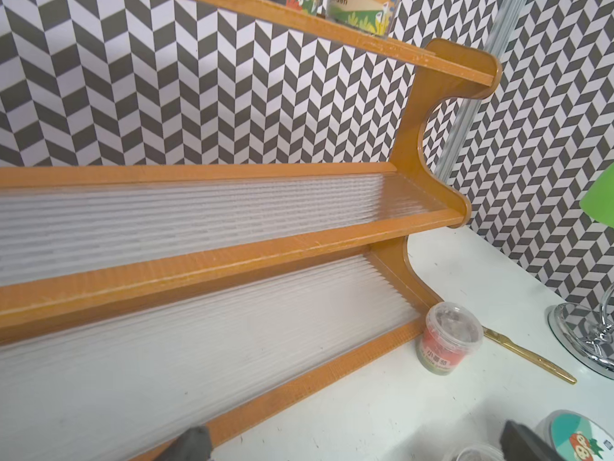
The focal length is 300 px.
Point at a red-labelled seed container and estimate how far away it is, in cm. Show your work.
Location: (449, 338)
Endpoints: (419, 359), (471, 313)
Size in pixels = sqrt((471 - 419)**2 + (359 - 313)**2) = 69 px
True size ~ 8.5 cm
Distance from the camera = focal length * true size / size in pixels = 300 * 8.5 / 69 = 37.0 cm
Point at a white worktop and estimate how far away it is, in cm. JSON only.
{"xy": [488, 274], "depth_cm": 61.0}
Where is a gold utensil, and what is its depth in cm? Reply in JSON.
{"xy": [529, 354], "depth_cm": 45.4}
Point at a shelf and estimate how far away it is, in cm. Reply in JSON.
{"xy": [181, 274], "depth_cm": 19.6}
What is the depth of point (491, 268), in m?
0.635
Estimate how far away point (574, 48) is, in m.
0.566
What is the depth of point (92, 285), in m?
0.172
